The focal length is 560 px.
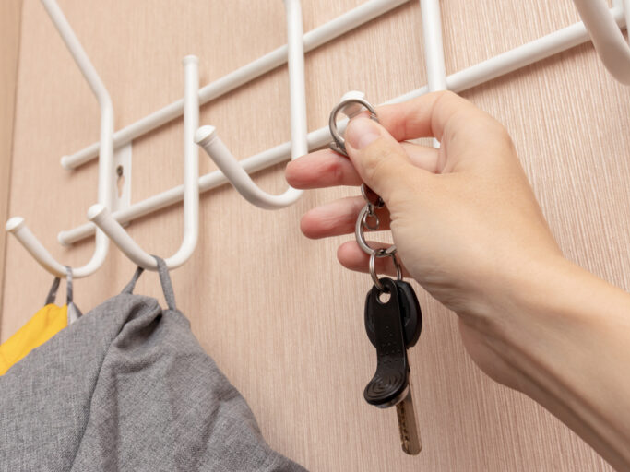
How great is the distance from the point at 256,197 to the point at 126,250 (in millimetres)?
132

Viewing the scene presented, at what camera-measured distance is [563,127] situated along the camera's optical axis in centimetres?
41

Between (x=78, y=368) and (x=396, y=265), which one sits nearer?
(x=396, y=265)

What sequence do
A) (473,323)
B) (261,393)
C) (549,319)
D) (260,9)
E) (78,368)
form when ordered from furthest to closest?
(260,9), (261,393), (78,368), (473,323), (549,319)

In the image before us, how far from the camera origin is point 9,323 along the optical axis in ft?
2.59

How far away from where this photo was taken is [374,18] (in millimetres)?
529

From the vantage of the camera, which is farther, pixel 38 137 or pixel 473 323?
pixel 38 137

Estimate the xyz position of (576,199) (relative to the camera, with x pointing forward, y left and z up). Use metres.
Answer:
(0.39, -0.19, 0.03)

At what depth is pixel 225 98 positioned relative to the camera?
63 cm

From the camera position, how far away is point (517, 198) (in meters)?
0.29

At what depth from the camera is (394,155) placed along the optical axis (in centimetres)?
32

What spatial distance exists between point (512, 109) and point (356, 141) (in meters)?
0.16

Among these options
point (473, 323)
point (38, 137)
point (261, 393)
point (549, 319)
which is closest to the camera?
point (549, 319)

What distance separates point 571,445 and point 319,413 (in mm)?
203

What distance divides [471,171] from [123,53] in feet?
2.06

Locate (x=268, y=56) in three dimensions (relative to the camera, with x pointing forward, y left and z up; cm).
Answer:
(57, 5, 18)

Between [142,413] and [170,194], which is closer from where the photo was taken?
[142,413]

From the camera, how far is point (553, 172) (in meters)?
0.41

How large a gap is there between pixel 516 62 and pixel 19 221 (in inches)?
17.8

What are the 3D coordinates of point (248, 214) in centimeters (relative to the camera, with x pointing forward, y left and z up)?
(58, 7, 2)

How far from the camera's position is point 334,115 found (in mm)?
341

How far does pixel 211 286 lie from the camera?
59cm

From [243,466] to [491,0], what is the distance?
0.42 metres
